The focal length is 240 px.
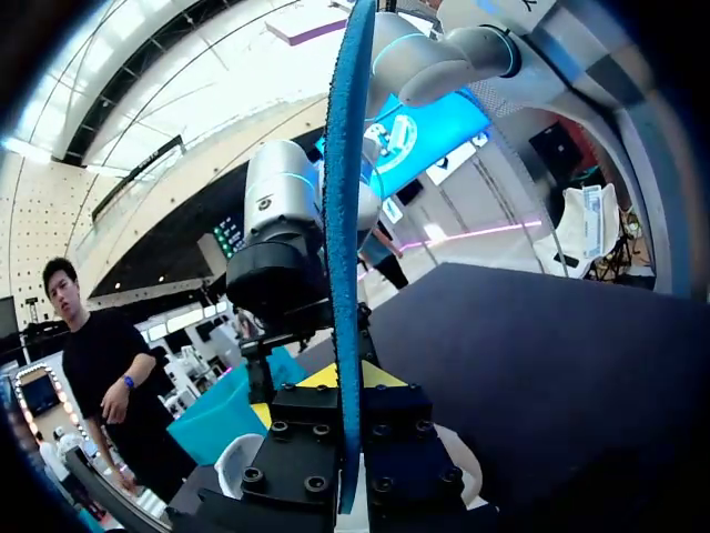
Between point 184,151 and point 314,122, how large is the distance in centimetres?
339.6

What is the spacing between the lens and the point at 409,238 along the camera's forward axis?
5.78 meters

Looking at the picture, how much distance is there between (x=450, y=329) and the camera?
44.2 cm

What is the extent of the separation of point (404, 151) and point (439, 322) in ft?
3.78

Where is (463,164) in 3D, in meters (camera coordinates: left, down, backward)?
(-1.807, -1.755, -3.257)

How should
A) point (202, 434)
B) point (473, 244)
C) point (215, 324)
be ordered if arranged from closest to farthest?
point (202, 434), point (473, 244), point (215, 324)

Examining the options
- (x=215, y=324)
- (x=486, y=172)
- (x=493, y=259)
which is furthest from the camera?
(x=215, y=324)

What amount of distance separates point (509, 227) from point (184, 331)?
8.24 m

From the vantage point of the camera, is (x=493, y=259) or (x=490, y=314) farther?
(x=493, y=259)

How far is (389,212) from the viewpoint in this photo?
5805mm

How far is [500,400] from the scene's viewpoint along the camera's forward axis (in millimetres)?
203

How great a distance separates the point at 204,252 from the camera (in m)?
6.65

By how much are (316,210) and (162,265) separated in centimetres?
823.6

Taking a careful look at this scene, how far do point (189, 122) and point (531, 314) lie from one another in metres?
6.13

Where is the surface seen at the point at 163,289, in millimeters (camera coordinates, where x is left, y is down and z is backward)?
(6102, 552, -5753)

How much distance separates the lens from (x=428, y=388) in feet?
1.05

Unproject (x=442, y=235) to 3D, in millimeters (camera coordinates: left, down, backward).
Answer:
(-2082, -843, -5165)

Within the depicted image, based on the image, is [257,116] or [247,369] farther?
[257,116]

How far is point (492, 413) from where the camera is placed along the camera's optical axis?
195 mm

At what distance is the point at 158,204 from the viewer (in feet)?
14.63

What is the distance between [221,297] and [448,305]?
7843mm

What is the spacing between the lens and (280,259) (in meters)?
0.16

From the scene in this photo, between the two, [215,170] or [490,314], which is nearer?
[490,314]
